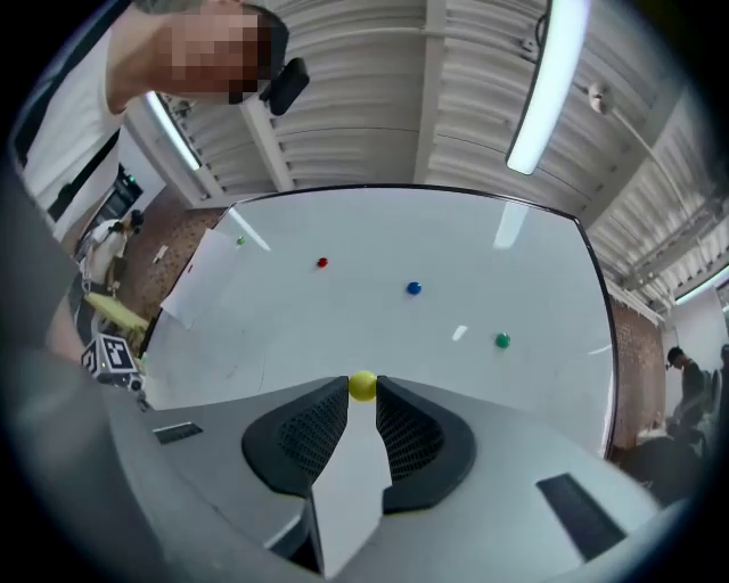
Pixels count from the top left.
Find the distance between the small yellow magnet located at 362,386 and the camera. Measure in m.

0.099 m

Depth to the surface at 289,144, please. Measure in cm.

141.2 cm

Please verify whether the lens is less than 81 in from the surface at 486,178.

yep

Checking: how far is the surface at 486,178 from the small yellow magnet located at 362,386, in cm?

190.3 cm

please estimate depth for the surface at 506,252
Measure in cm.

24.5 cm

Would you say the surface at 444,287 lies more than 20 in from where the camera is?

nope

